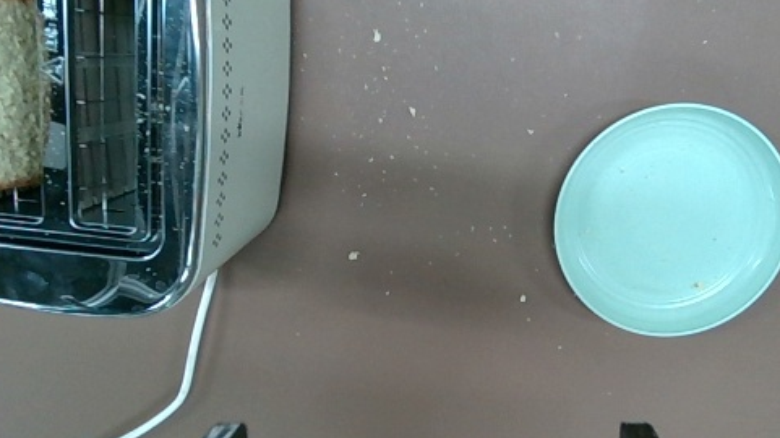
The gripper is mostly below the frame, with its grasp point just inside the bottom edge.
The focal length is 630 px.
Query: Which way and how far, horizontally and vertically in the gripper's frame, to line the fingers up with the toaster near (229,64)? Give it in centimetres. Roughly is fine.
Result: 13 cm left and 12 cm up
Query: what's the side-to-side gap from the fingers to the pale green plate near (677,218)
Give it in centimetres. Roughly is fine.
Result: 18 cm right
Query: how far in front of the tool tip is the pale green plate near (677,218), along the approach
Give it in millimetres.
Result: 370 mm
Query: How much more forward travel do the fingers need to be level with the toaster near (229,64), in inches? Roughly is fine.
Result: 8 in
